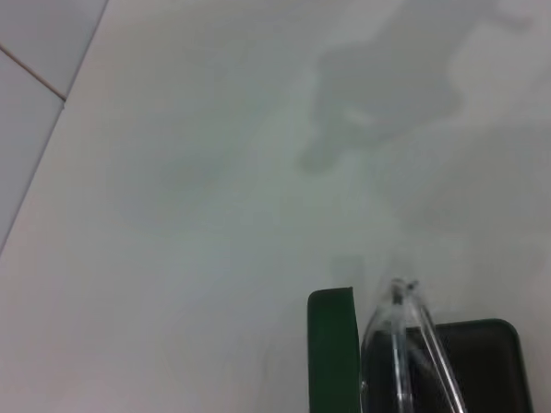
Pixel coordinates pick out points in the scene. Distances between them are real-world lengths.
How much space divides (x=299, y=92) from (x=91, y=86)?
0.192 metres

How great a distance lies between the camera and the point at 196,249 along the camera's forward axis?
0.331 metres

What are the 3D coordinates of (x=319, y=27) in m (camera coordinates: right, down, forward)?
(0.029, -0.118, 0.372)

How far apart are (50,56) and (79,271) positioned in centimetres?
18.5

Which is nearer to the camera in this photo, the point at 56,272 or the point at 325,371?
the point at 325,371

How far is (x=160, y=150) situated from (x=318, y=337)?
0.230 m

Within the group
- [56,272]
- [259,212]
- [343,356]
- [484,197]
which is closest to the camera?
[343,356]

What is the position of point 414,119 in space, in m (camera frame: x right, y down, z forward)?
(0.076, -0.047, 0.307)

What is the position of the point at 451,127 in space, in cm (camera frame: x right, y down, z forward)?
(9.2, -4.1, 29.5)

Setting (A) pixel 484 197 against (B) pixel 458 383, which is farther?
(A) pixel 484 197

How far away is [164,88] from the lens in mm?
412

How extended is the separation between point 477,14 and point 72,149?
29.5 centimetres

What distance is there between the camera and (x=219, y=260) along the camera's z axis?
321mm

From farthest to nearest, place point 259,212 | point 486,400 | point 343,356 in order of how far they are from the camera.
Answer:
point 259,212 → point 486,400 → point 343,356

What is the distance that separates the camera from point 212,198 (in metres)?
0.344

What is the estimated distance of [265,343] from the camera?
0.932 feet

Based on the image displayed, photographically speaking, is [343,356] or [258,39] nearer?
[343,356]

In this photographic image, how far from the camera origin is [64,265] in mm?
375

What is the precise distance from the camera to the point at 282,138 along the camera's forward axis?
1.121 ft

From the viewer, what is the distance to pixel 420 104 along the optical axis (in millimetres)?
310

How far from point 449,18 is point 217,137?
0.157m

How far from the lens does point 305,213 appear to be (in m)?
0.310

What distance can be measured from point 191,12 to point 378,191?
0.776 ft
